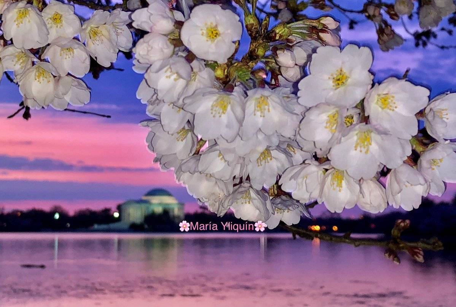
In reality, the flower bud at x=304, y=51 is one centimetre wide.
The cherry blossom flower at x=368, y=151 has a depth from the camera of thirty-three centimetres.
In the real world, the longest dimension of the cherry blossom flower at x=368, y=151 is about three centimetres.
